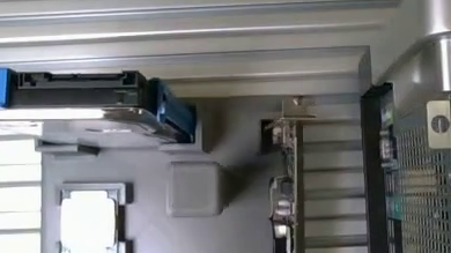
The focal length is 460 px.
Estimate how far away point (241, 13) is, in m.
0.39
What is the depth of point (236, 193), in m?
0.37
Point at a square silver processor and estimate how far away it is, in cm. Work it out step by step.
Pixel: (93, 217)
Edges: (60, 224), (123, 224)
Size in pixels = 123 − 60 = 63 px
Actual size ≈ 4.8 cm
Depth = focal length × actual size ÷ size in pixels = 460 × 4.8 ÷ 63 = 35.0 cm
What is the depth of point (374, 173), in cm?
36.7
